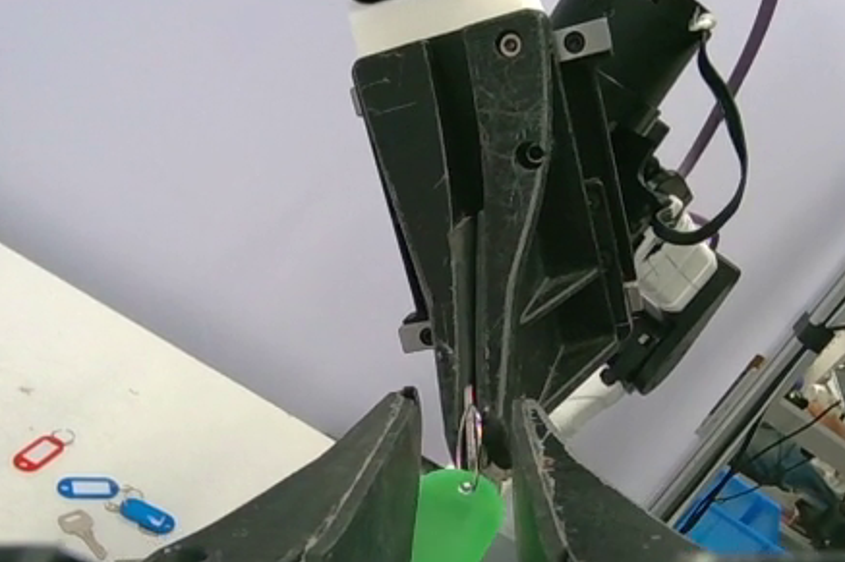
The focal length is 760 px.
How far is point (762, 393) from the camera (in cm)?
80.6
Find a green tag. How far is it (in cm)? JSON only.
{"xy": [459, 522], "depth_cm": 15.4}
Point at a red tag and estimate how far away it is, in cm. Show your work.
Position in the image: (41, 450)
Edge pixels: (18, 468), (58, 438)
Apparent span = sqrt((58 - 18)**2 + (468 - 438)**2) = 50 px
True span ~ 4.3 cm
Depth = focal length * true span / apparent span = 760 * 4.3 / 50 = 65.4 cm
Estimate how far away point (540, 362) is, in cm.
20.2
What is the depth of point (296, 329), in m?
0.908
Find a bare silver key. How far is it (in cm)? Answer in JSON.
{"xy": [76, 522], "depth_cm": 61.7}
